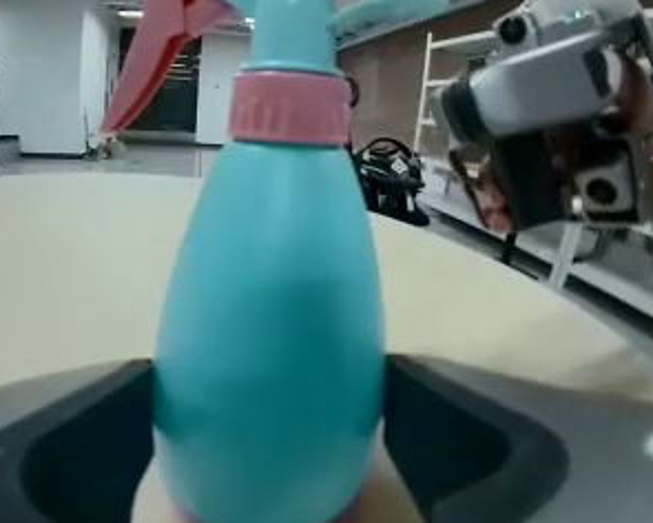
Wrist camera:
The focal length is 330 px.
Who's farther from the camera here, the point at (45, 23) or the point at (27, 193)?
the point at (45, 23)
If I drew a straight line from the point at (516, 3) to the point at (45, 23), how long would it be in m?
6.23 m
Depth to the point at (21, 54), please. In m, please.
3.00 m
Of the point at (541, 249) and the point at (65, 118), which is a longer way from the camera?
the point at (65, 118)
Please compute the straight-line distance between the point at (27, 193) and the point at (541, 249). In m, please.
3.18 m
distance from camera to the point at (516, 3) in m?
2.75 m
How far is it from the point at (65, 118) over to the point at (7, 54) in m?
1.39 m
